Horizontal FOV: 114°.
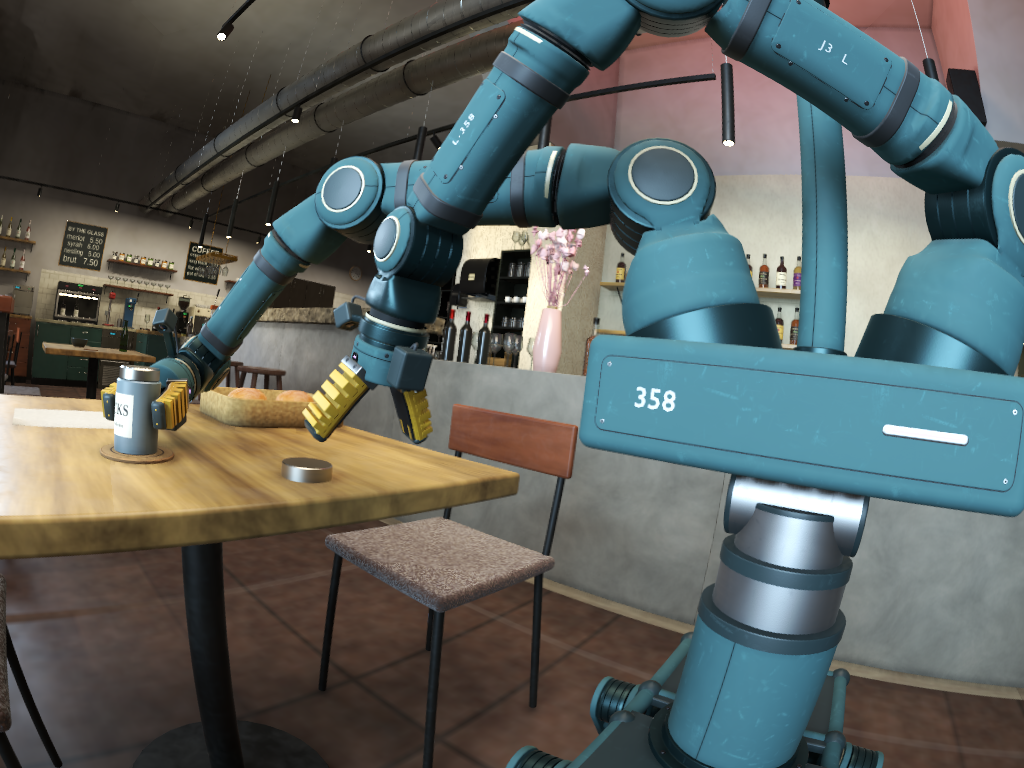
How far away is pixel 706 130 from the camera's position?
153.97 inches

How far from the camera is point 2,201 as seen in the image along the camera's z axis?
14.470 feet

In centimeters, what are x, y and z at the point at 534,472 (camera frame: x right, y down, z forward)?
(10.0, 39.4, 227.2)

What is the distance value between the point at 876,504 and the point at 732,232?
289.5 cm

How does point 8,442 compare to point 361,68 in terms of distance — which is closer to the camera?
point 8,442

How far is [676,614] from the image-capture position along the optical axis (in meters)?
1.838

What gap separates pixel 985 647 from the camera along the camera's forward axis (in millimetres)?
1100

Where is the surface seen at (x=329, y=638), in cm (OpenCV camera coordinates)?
(-45.5, 63.4, 112.3)

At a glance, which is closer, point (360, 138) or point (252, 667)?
point (252, 667)

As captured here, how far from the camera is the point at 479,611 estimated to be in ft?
5.889

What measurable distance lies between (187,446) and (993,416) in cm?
83.4

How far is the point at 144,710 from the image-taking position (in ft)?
2.718

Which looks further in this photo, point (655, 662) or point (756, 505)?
point (655, 662)

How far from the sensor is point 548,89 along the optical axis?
0.361m

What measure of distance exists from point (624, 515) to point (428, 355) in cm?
172.4

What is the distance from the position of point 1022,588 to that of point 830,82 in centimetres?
194.1

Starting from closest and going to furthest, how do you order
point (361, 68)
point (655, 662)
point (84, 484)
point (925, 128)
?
point (925, 128), point (84, 484), point (655, 662), point (361, 68)

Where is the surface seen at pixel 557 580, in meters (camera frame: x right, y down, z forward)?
(0.201, 0.870, 2.166)

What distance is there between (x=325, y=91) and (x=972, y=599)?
449.9 centimetres

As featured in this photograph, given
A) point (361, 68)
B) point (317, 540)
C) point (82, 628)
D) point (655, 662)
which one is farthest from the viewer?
point (361, 68)

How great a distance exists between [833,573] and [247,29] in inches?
251.44

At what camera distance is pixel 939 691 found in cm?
110.9

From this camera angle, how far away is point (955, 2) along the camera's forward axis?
181.2cm
